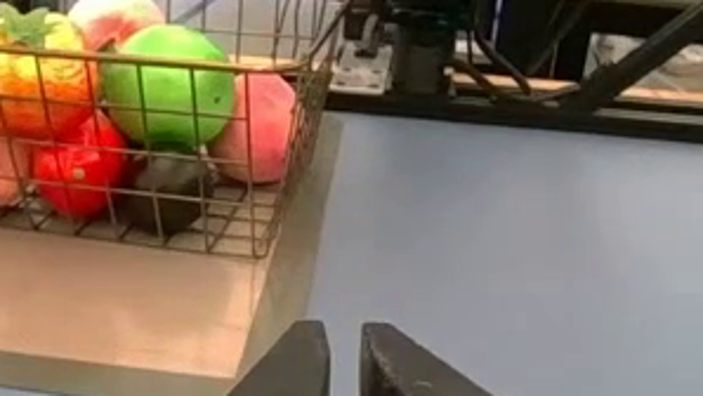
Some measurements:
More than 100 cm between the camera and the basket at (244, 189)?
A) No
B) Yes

A

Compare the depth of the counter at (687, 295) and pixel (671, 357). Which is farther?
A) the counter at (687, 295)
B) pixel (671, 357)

A

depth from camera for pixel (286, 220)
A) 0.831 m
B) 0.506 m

B

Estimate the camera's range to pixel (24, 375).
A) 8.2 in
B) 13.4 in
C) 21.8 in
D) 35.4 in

B

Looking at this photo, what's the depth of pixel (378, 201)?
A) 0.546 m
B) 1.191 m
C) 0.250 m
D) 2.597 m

A

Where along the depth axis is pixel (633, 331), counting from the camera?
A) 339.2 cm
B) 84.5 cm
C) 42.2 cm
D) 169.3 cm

C

